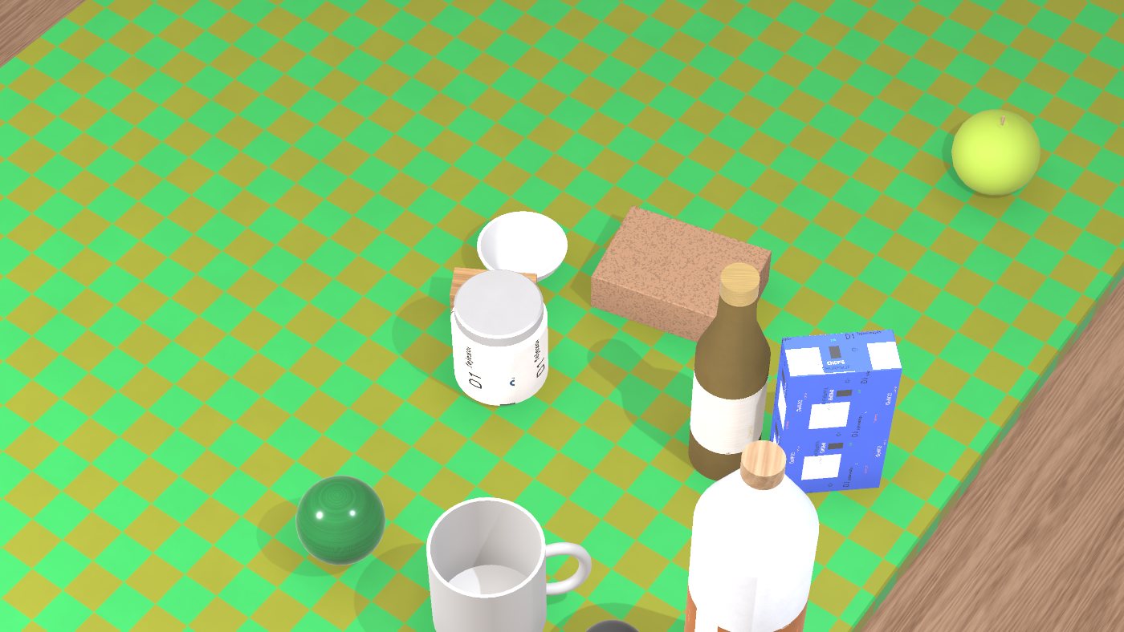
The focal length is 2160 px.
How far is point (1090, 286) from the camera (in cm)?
194.2
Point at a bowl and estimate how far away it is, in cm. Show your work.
Position in the image: (523, 244)
Opposite edges: (480, 234), (565, 253)
Size in pixels = √((565 − 480)² + (253 − 234)²) = 87 px
Physical size ≈ 7.9 cm
Depth = focal length × physical size ÷ size in pixels = 2160 × 7.9 ÷ 87 = 196.1 cm
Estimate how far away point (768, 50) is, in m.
2.135
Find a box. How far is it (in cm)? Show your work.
Position in the image: (836, 408)
Opposite edges: (774, 402), (892, 416)
Size in pixels = √((892 − 774)² + (416 − 402)²) = 119 px
Physical size ≈ 9.5 cm
Depth = focal length × physical size ÷ size in pixels = 2160 × 9.5 ÷ 119 = 172.4 cm
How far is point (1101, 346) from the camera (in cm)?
279.7
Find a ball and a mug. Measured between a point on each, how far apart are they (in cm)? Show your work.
Ball: pixel (340, 520), depth ≈ 170.7 cm
Mug: pixel (492, 564), depth ≈ 175.3 cm
Gap across the image ≈ 12.5 cm
Depth gap = 175.3 − 170.7 = 4.6 cm
Distance = √(gap across the image² + depth gap²) = √(12.5² + 4.6²) = 13.3 cm
